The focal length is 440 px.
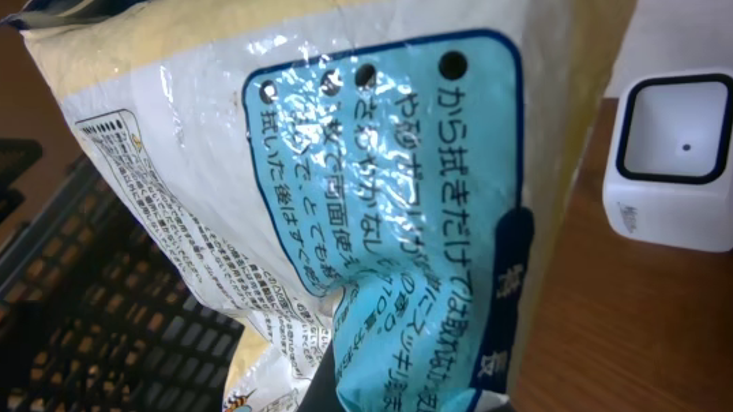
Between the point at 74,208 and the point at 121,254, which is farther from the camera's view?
the point at 74,208

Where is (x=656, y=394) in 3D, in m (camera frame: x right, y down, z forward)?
(0.207, 0.135, 0.307)

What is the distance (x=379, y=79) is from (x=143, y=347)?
50.7 centimetres

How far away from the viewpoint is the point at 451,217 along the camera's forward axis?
62 millimetres

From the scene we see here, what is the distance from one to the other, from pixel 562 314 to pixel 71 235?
0.633 meters

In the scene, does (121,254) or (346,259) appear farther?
(121,254)

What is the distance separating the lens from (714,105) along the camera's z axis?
0.303m

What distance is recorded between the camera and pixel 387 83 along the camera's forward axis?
60 millimetres

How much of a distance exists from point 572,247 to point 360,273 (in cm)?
38.1

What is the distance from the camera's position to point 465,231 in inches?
2.45

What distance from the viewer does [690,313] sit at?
1.044 ft

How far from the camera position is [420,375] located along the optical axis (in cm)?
6.4

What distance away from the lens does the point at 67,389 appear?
439mm

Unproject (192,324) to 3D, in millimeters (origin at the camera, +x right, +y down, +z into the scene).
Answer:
(-194, 132, 508)

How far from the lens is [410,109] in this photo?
0.196 ft

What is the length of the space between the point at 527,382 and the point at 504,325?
1.149 feet

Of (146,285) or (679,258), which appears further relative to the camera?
(146,285)

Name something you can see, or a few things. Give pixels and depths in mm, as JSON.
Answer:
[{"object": "blue printed panel", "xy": [405, 183], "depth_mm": 64}, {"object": "scanner", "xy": [677, 156], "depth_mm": 313}]
